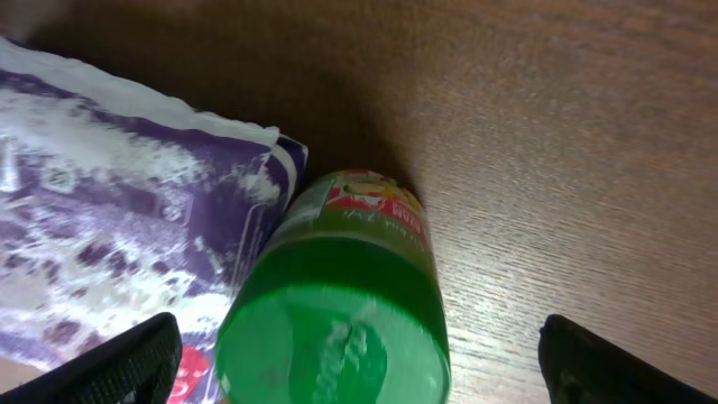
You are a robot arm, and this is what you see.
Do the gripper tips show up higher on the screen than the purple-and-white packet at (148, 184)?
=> No.
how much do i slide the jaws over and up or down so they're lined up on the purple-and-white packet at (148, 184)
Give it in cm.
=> 6.5 cm to the left / 2.9 cm up.
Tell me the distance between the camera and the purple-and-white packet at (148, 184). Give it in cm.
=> 11.3 cm.
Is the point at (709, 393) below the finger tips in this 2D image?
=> Yes.
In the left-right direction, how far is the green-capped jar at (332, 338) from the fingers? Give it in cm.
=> 0.6 cm to the left.
